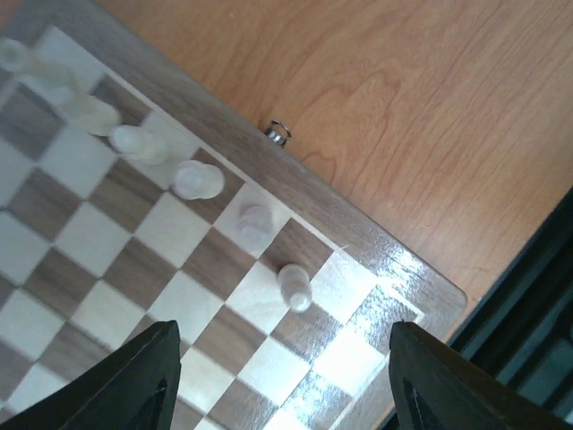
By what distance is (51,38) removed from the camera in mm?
177

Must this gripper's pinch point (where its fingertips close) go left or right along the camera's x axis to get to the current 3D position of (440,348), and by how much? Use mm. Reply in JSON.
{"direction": "right", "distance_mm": 33}

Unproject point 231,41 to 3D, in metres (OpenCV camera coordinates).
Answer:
(-0.031, -0.103, 0.205)

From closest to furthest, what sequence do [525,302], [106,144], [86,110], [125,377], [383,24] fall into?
[125,377] < [86,110] < [106,144] < [383,24] < [525,302]

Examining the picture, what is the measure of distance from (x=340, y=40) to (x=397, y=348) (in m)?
0.184

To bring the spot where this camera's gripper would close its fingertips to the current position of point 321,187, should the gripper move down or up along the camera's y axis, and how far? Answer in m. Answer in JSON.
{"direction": "up", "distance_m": 0.050}

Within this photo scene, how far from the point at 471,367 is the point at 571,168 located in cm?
22.4

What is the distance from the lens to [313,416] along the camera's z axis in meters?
0.199

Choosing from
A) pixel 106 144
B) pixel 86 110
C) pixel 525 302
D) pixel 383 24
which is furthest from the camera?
pixel 525 302

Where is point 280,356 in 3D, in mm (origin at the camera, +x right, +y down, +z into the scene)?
(-1, 78, 195)

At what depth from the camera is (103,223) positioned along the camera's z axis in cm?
18.5

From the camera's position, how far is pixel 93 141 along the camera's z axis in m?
0.182

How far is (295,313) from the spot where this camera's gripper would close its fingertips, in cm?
10.1

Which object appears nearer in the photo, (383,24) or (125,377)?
(125,377)

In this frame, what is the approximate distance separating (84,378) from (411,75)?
0.221 meters

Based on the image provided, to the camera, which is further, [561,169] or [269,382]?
[561,169]

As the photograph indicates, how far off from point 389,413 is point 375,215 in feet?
0.429

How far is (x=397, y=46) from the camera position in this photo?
210mm

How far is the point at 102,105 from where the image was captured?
0.165m

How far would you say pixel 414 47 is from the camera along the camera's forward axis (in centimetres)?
21.1

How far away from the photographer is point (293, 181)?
189 mm

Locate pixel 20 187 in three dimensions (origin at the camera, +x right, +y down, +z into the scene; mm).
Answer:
(-138, -15, 181)

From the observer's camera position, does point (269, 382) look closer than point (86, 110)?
No

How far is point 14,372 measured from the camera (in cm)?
18.8

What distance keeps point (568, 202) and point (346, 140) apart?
159mm

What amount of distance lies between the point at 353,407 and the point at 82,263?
170 mm

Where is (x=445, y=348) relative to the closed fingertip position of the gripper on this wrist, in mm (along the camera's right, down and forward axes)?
(34, -6, -22)
